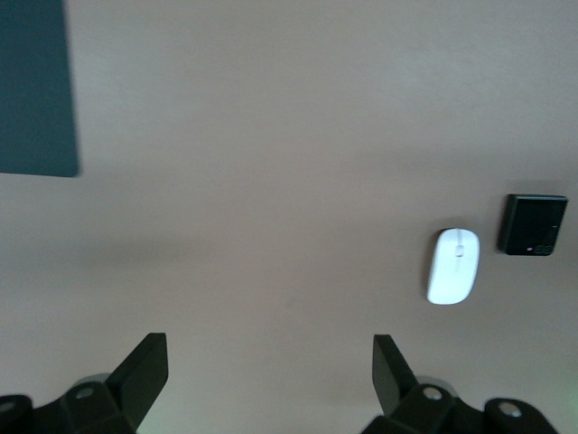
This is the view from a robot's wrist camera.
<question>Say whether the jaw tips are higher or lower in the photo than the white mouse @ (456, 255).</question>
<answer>lower</answer>
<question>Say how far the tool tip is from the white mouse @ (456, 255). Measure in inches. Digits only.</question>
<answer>14.8</answer>
